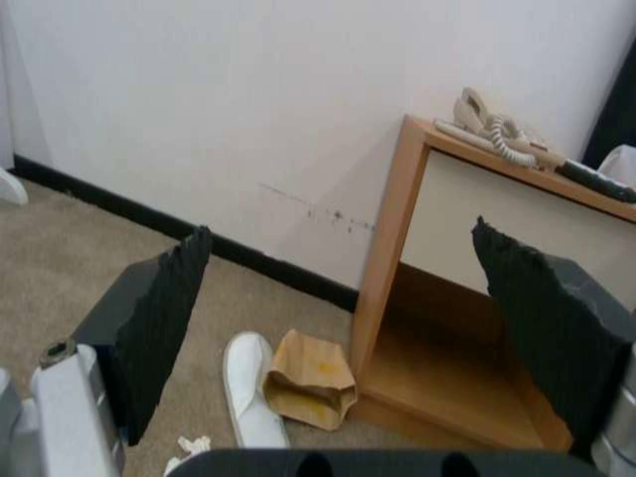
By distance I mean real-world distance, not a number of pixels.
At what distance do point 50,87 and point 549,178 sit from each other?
1198 millimetres

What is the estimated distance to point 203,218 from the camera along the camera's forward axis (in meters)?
0.938

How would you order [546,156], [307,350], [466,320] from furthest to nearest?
[466,320] > [307,350] > [546,156]

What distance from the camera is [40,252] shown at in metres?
0.756

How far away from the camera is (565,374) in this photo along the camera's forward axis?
0.085 meters

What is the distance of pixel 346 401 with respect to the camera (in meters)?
0.612

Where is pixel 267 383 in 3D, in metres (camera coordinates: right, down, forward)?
(-0.096, 0.198, 0.586)

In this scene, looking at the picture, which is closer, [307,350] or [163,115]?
[307,350]

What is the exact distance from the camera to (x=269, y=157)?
857 millimetres

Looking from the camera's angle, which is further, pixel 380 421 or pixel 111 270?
pixel 111 270

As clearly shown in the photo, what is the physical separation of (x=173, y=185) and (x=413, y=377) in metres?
0.744

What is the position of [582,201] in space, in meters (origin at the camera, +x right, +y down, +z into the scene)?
(0.386, -0.041, 0.469)

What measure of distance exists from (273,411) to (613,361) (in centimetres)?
57.9

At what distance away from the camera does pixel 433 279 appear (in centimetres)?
83.0

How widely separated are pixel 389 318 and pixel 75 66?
98.1cm

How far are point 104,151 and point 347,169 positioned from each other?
2.309ft

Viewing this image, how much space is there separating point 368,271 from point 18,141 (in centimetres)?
107.6

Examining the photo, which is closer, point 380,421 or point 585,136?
point 380,421

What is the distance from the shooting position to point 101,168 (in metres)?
0.942

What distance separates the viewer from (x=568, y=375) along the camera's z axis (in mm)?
84

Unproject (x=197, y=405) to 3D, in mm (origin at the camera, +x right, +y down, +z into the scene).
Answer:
(-221, 226, 578)

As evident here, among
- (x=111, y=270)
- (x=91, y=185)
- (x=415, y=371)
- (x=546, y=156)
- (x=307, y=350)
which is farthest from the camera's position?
(x=91, y=185)

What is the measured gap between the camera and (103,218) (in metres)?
0.933
